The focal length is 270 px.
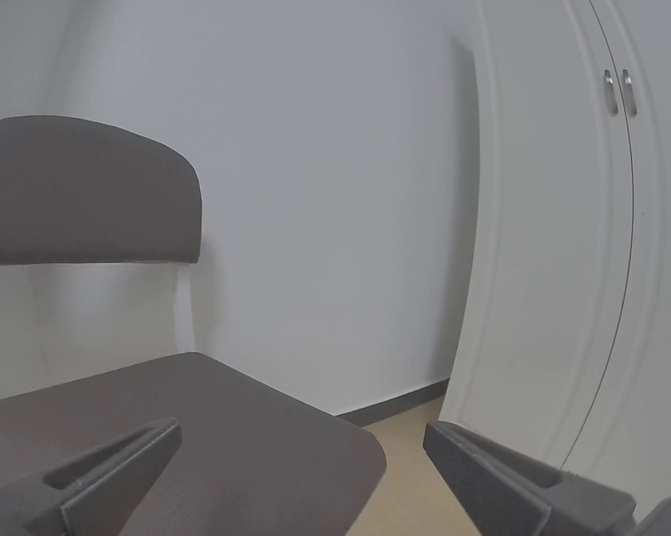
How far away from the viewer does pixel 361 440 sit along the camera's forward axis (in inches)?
9.95

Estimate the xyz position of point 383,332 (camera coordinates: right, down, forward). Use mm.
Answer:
(158, 208, 858)

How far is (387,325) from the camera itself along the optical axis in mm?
863

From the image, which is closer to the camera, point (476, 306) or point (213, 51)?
point (213, 51)

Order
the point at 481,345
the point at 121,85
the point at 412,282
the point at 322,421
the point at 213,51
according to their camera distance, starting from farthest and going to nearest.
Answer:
the point at 412,282, the point at 481,345, the point at 213,51, the point at 121,85, the point at 322,421

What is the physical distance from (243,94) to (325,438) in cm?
68.4

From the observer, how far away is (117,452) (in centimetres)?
4.8

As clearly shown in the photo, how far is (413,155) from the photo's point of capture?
841 mm

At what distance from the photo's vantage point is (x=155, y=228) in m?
0.354

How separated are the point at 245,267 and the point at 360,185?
38.8 centimetres

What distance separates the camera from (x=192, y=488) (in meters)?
0.153

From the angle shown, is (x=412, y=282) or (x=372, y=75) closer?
(x=372, y=75)

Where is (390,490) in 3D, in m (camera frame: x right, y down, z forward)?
(0.172, 0.608, 0.596)

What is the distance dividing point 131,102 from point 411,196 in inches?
31.54

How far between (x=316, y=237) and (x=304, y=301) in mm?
168

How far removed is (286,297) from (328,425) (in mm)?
419

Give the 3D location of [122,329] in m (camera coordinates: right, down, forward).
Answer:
(-0.447, 0.125, 0.446)

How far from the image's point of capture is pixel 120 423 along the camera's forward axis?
0.193 meters

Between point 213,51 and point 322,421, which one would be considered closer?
point 322,421

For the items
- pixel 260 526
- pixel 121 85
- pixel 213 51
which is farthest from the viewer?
pixel 213 51

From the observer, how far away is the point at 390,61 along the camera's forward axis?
754 mm

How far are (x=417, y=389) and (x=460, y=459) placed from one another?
1.081 meters

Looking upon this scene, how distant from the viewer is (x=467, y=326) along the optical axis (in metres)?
0.727
